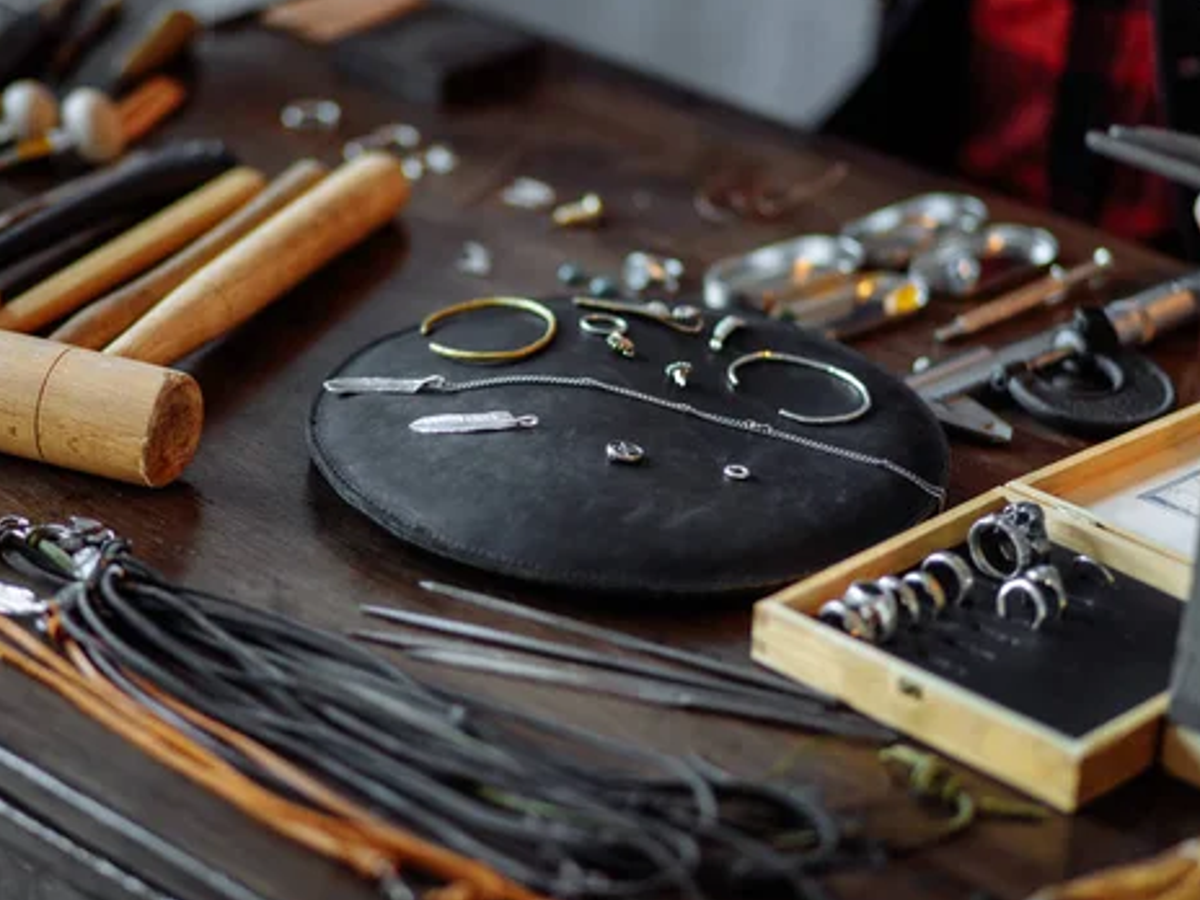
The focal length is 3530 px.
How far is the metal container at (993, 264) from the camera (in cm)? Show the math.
Opposite edges: (919, 280), (1055, 236)
Physical span ≈ 5.3 cm
Span in pixels = √((1055 − 919)² + (280 − 236)²) = 143 px
Depth = focal length × physical span ÷ span in pixels = 3530 × 5.3 ÷ 143 = 130.8 cm
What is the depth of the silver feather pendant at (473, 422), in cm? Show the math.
Opposite edges: (408, 425), (539, 420)
Physical span ≈ 4.2 cm
Span in pixels = √((539 − 408)² + (425 − 420)²) = 131 px
Depth = focal length × physical span ÷ span in pixels = 3530 × 4.2 ÷ 131 = 113.2 cm
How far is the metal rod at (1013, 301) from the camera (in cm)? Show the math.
Opposite edges: (942, 343), (1112, 256)
Physical span ≈ 7.0 cm
Span in pixels = √((1112 − 942)² + (343 − 256)²) = 191 px
Depth = focal length × physical span ÷ span in pixels = 3530 × 7.0 ÷ 191 = 129.4 cm
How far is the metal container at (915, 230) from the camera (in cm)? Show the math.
Opposite edges: (866, 261), (985, 203)
Physical span ≈ 5.1 cm
Span in pixels = √((985 − 866)² + (261 − 203)²) = 132 px
Depth = focal length × physical span ÷ span in pixels = 3530 × 5.1 ÷ 132 = 136.4 cm
